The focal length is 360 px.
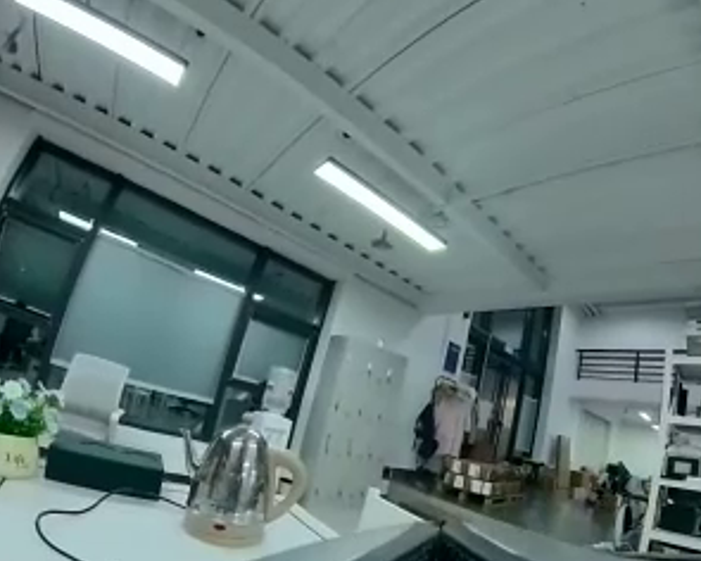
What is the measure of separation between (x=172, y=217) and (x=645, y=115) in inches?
162.61

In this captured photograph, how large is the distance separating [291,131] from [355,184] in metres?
0.778

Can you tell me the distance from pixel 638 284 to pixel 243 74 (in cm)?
358.7

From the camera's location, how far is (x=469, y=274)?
407.8 centimetres

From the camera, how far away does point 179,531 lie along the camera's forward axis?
0.551 metres

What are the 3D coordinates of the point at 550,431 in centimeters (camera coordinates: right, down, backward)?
(368.9, 279.2, -558.7)

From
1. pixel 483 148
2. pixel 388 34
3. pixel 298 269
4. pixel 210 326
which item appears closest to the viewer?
pixel 388 34

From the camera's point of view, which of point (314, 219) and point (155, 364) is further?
point (314, 219)

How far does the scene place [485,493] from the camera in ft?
11.007

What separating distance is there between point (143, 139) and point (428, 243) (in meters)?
2.841

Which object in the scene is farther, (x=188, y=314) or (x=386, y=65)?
(x=188, y=314)

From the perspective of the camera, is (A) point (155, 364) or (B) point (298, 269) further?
(B) point (298, 269)

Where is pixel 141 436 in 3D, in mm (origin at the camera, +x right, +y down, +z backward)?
(-2042, 1373, -3089)

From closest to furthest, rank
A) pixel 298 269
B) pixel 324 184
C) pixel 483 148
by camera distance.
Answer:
pixel 483 148 → pixel 324 184 → pixel 298 269

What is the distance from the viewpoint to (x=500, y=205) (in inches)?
108.36

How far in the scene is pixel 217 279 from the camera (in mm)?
3963

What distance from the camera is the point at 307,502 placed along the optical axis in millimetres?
3221

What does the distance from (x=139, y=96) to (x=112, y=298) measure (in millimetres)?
1812

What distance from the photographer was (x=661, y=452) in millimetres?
1583

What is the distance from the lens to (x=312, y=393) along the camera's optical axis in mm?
4009

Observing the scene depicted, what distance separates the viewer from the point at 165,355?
138.85 inches

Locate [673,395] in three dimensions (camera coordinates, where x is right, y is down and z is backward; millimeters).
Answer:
(2463, 816, -1947)

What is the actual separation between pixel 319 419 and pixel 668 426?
3220 millimetres
